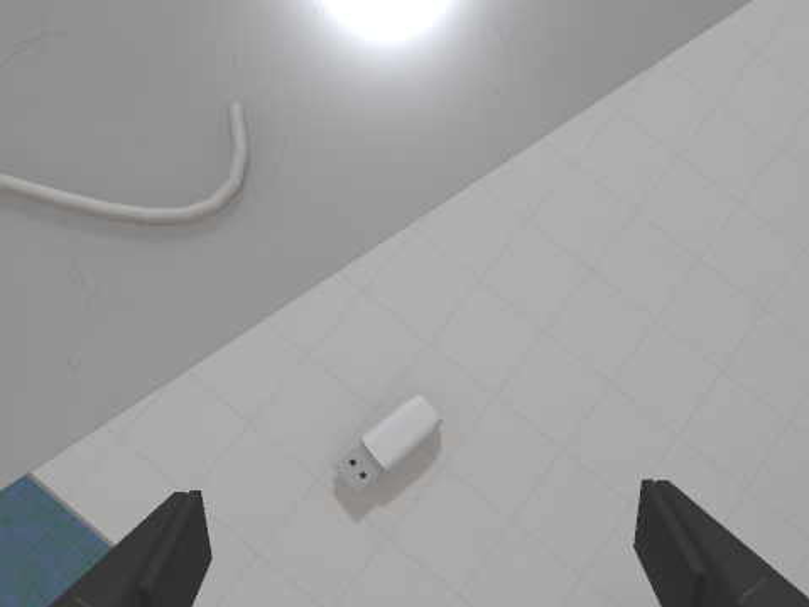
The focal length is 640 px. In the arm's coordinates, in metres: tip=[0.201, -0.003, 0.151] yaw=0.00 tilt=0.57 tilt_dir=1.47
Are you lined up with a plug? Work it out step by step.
Plug: at (389, 443)
Going straight down, the gripper lands at: (404, 493)
Error right in the image ≈ -0.005 m
Error up in the image ≈ 0.016 m
Image right, in the arm's axes = (cos(yaw), sin(yaw)) = (cos(0.00), sin(0.00)) = (1.000, 0.000)
Image up, in the arm's axes = (-sin(yaw), cos(yaw)) = (0.000, 1.000)
Move = error right × image right + error up × image up = -0.005 × (1.000, 0.000) + 0.016 × (0.000, 1.000) = (-0.005, 0.016) m
Goal = tip + move = (0.201, -0.003) + (-0.005, 0.016) = (0.196, 0.013) m
Distance to move = √((-0.005)² + 0.016²) = 0.017 m
Lined up (within 0.02 m)? 0.017 < 0.02, so yes
